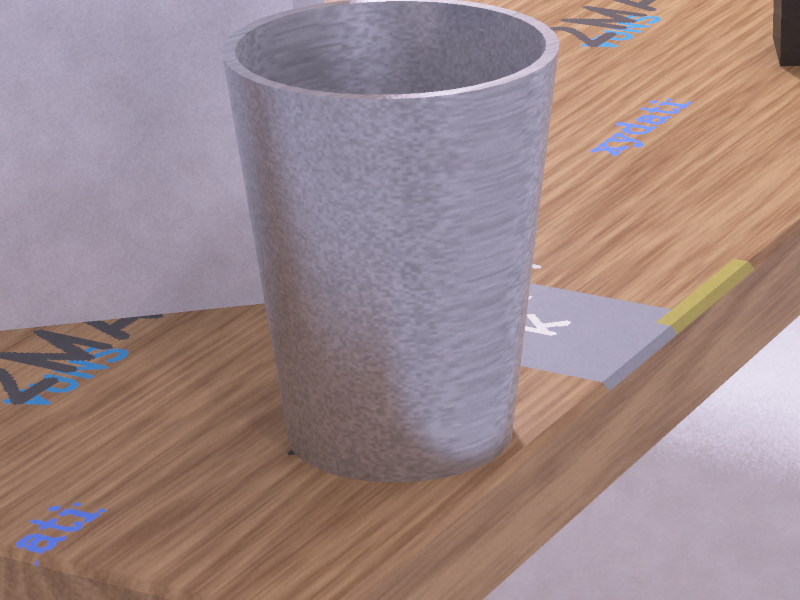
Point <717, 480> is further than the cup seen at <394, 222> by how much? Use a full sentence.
From the camera, point <717, 480> is more distant than the cup seen at <394, 222> by 1990 millimeters.
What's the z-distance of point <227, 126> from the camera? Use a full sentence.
Point <227, 126> is at a depth of 770 millimeters.
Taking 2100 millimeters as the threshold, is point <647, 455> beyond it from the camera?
Yep
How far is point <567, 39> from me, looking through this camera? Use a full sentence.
Along the camera's viewing axis, point <567, 39> is 999 millimeters out.
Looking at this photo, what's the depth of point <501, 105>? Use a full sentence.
The distance between the lens and point <501, 105> is 651 millimeters.
